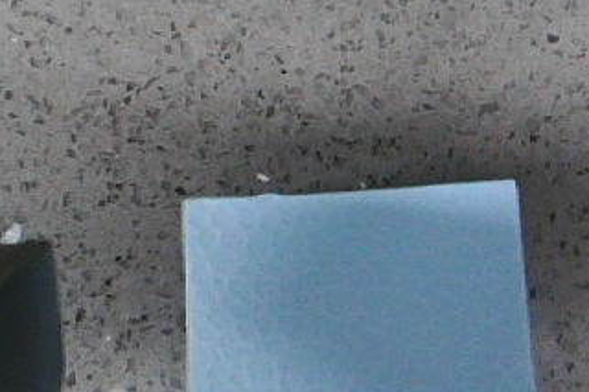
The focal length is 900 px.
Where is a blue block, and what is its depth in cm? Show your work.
Position in the image: (363, 387)
Edge pixels: (189, 380), (530, 359)
Size in the image = √((530 − 189)² + (380 − 359)²) = 342 px
True size ≈ 5.9 cm
Depth = focal length × true size / size in the image = 900 × 5.9 / 342 = 15.5 cm
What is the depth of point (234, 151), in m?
0.220
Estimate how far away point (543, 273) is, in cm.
22.2
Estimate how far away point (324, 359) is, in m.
0.155
